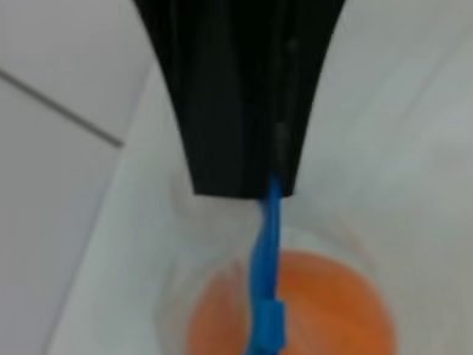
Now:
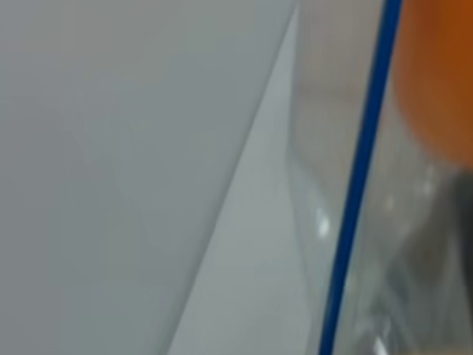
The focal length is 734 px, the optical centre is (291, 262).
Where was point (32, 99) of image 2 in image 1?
out of view
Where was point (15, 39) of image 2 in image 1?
out of view
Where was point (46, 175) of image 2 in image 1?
out of view
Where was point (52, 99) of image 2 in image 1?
out of view
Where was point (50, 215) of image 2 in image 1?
out of view
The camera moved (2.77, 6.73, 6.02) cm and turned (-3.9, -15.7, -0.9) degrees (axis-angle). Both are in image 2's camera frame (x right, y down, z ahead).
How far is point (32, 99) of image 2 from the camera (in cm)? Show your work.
Same point in image 1: out of view, so can't triangulate
Depth: about 44.6 cm
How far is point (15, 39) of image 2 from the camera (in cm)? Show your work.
Same point in image 1: out of view, so can't triangulate
Depth: about 44.0 cm
